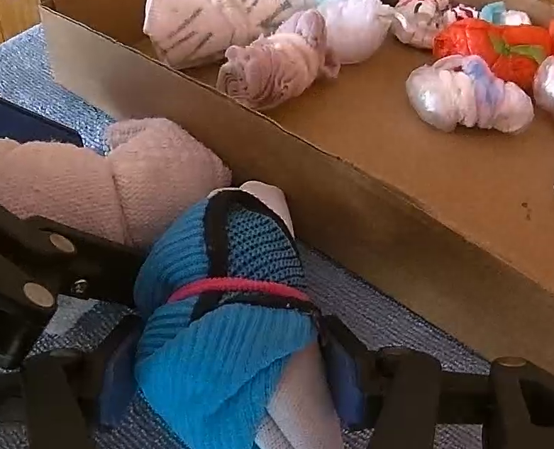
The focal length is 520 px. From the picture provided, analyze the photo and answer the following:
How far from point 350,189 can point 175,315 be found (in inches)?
2.39

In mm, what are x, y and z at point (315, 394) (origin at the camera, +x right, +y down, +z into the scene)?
(8, 36, 107)

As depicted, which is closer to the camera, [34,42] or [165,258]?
[165,258]

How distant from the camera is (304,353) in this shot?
0.110m

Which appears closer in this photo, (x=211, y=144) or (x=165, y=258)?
(x=165, y=258)

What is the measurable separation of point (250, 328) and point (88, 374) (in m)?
0.034

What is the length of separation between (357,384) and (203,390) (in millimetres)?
31

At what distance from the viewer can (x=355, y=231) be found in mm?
155

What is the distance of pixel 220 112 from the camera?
16.3cm

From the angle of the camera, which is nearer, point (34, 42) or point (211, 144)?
point (211, 144)

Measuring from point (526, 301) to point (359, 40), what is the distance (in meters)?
0.161

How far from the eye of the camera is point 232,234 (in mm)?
128

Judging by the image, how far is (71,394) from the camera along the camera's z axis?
7.7cm

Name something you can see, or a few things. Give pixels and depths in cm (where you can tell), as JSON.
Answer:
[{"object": "cardboard tray", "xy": [448, 248], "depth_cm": 13.2}, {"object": "pink band", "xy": [240, 287]}, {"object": "pale pink sock roll", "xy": [93, 180]}]

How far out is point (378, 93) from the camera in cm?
24.0

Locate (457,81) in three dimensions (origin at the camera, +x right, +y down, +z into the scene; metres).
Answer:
(0.080, -0.061, 0.214)

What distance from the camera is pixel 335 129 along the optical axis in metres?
0.220

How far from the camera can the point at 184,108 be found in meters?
0.174
